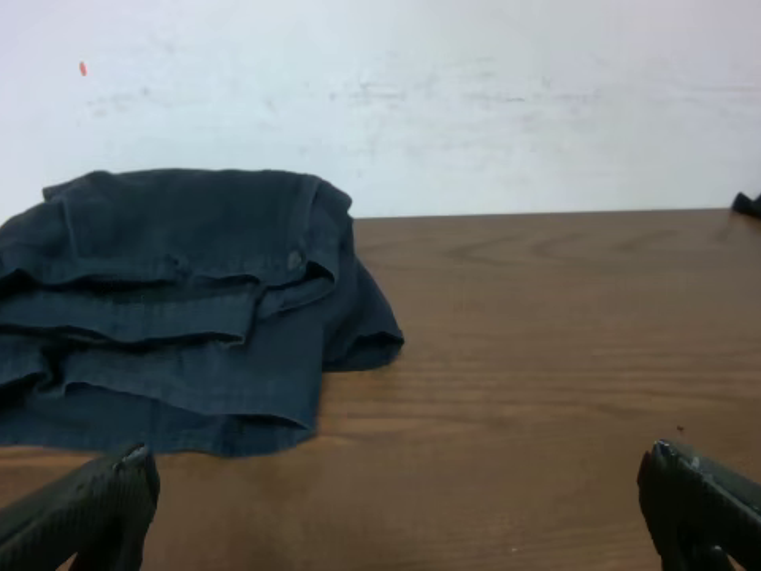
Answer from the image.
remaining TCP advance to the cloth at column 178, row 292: 254 mm
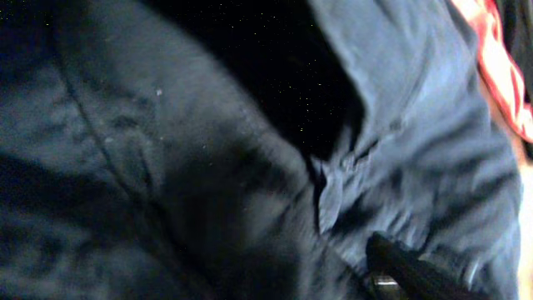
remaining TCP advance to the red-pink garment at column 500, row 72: 261 mm
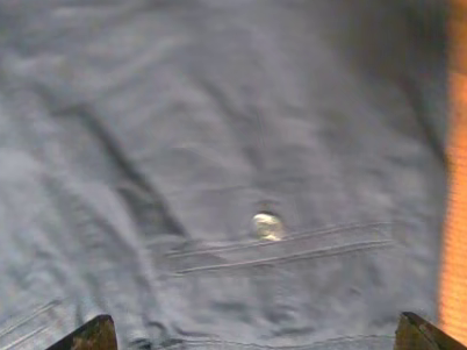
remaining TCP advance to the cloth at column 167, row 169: 157 mm
